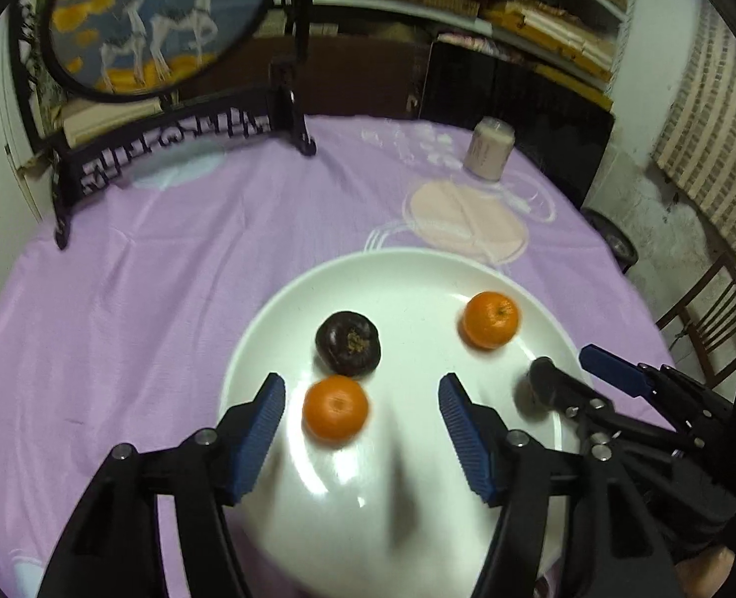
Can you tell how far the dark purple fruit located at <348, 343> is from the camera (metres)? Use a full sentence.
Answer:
The camera sees the dark purple fruit located at <348, 343> at a depth of 0.182 m.
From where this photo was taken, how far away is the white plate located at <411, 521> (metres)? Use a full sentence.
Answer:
Seen from the camera, the white plate located at <411, 521> lies at a depth of 0.145 m.
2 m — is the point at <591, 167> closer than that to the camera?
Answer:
Yes.
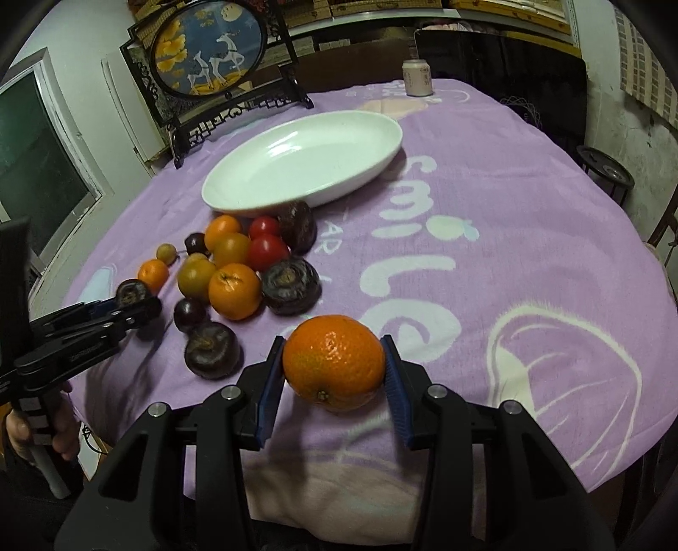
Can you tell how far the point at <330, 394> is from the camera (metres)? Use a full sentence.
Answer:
The camera sees the point at <330, 394> at a depth of 0.093 m.
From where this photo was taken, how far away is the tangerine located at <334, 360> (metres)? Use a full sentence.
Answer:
Seen from the camera, the tangerine located at <334, 360> lies at a depth of 0.092 m.
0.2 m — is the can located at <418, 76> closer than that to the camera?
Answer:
No.
